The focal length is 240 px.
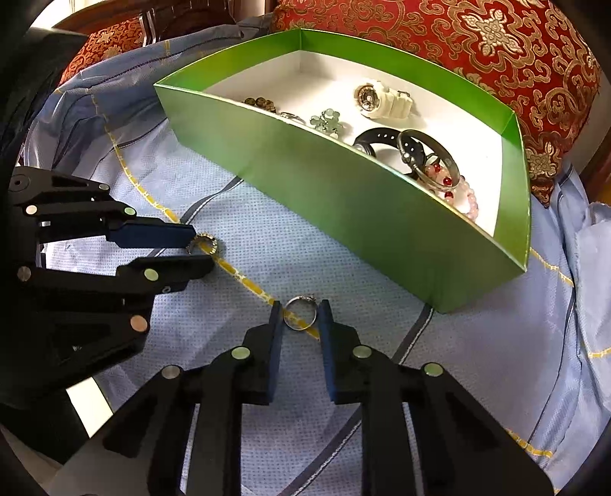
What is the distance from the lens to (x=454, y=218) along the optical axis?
0.072 metres

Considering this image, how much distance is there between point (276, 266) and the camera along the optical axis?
13.9 centimetres

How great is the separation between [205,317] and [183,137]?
16.2 cm

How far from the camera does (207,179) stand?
0.566ft

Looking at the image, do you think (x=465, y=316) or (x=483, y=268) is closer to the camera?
(x=483, y=268)

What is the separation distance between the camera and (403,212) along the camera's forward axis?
89 mm

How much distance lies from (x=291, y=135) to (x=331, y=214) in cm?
4.9

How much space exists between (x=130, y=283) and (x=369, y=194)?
0.109m

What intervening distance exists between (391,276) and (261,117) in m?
0.112

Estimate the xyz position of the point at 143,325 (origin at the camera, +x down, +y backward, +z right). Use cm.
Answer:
(2.9, -7.0, -5.9)

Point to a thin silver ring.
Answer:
[300,313]

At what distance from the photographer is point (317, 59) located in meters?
0.230

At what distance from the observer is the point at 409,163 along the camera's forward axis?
144 mm

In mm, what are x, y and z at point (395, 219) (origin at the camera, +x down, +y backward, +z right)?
(-12, -95, 40)

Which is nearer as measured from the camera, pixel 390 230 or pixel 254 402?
pixel 254 402

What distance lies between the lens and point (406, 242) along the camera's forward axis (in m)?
0.101

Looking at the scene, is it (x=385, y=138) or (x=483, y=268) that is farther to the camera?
(x=385, y=138)

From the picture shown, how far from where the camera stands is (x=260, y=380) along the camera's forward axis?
68 mm
